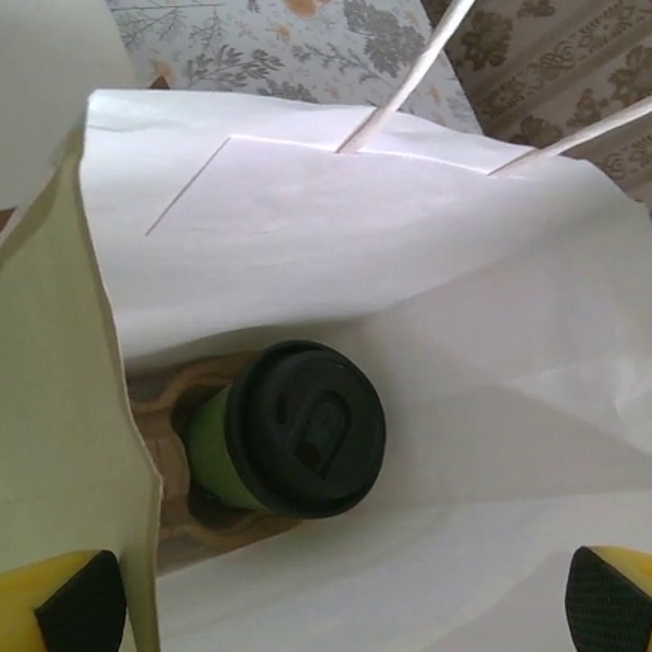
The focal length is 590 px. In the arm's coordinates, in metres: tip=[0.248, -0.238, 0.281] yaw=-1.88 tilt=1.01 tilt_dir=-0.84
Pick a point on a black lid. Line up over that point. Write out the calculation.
Black lid: pixel (304, 412)
Where the gripper would land: (11, 583)
Offset right in the picture ≈ 0.088 m
Offset up in the picture ≈ 0.074 m
Picture right, in the arm's axes = (cos(yaw), sin(yaw)) = (cos(-1.88), sin(-1.88)) = (-0.304, -0.953)
Picture up, in the arm's axes = (-sin(yaw), cos(yaw)) = (0.953, -0.304)
Move = offset right × picture right + offset up × picture up = 0.088 × (-0.304, -0.953) + 0.074 × (0.953, -0.304) = (0.044, -0.106) m
Target = tip + move = (0.248, -0.238) + (0.044, -0.106) = (0.292, -0.344) m
Length of the move = √(0.044² + (-0.106)²) = 0.115 m
Lined up before the move (within 0.02 m)? 0.115 ≥ 0.02, so no
